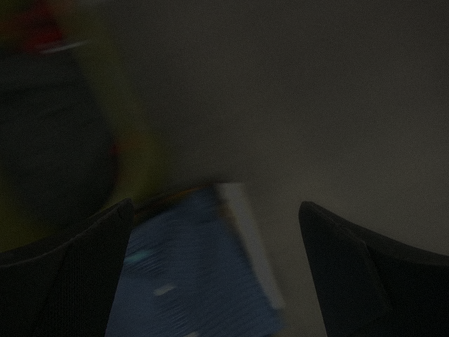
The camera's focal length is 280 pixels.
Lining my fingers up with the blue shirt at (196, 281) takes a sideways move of 3 centimeters to the left.
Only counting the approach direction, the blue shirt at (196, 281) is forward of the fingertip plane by 4 centimeters.
